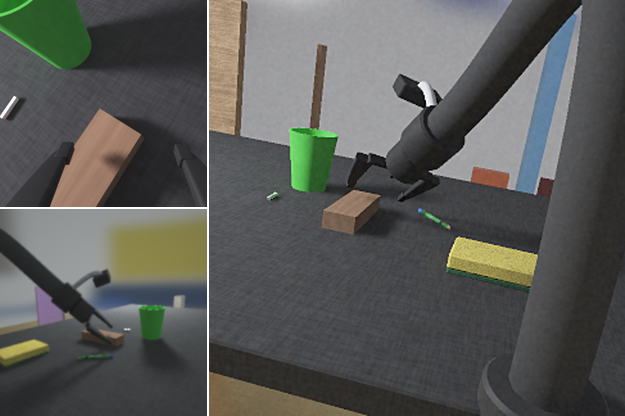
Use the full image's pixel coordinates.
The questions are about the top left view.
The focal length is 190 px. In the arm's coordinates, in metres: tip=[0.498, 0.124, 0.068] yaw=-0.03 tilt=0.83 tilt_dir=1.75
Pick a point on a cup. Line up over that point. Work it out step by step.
Cup: pixel (42, 28)
Going straight down, the gripper lands at: (125, 148)
Offset right in the image ≈ -0.062 m
Offset up in the image ≈ 0.093 m
Image right, in the arm's axes = (cos(yaw), sin(yaw)) = (cos(-0.03), sin(-0.03)) = (1.000, -0.030)
Image up, in the arm's axes = (-sin(yaw), cos(yaw)) = (0.030, 1.000)
Move = offset right · image right + offset up · image up = -0.062 · (1.000, -0.030) + 0.093 · (0.030, 1.000) = (-0.059, 0.095) m
Goal = tip + move = (0.498, 0.124) + (-0.059, 0.095) = (0.439, 0.219) m
Distance to move = √((-0.059)² + 0.095²) = 0.112 m
Lined up before the move (within 0.02 m)? 0.112 ≥ 0.02, so no
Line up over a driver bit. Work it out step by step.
Driver bit: pixel (10, 108)
Going straight down, the gripper lands at: (125, 148)
Offset right in the image ≈ -0.148 m
Offset up in the image ≈ 0.049 m
Image right, in the arm's axes = (cos(yaw), sin(yaw)) = (cos(-0.03), sin(-0.03)) = (1.000, -0.030)
Image up, in the arm's axes = (-sin(yaw), cos(yaw)) = (0.030, 1.000)
Move = offset right · image right + offset up · image up = -0.148 · (1.000, -0.030) + 0.049 · (0.030, 1.000) = (-0.147, 0.053) m
Goal = tip + move = (0.498, 0.124) + (-0.147, 0.053) = (0.351, 0.177) m
Distance to move = √((-0.147)² + 0.053²) = 0.156 m
Lined up before the move (within 0.02 m)? 0.156 ≥ 0.02, so no
